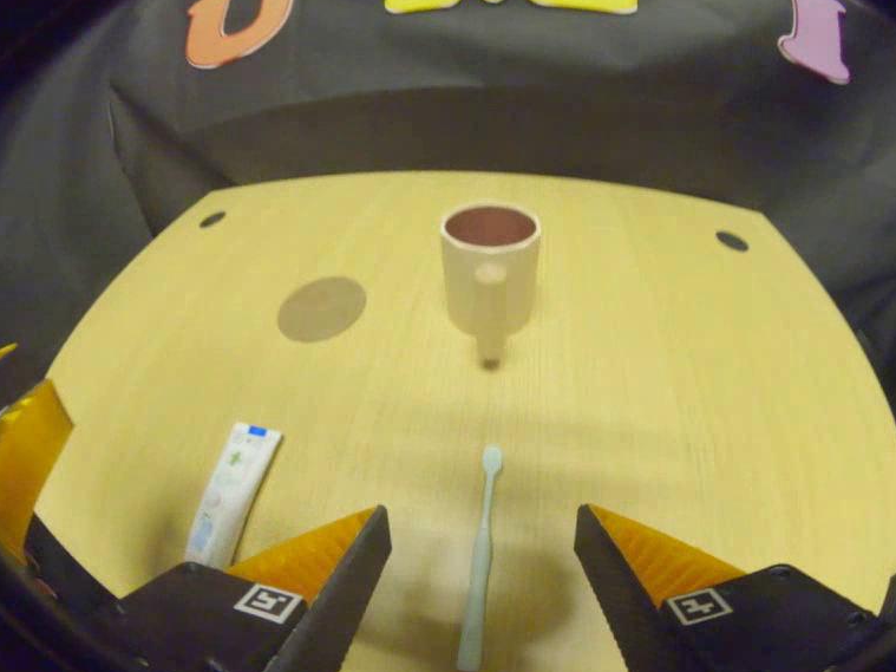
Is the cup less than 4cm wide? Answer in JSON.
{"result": false}
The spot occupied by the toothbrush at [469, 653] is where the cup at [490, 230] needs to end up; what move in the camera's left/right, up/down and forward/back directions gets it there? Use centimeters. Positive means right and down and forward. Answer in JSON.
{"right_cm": -1.5, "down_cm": 31.7, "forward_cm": -13.9}
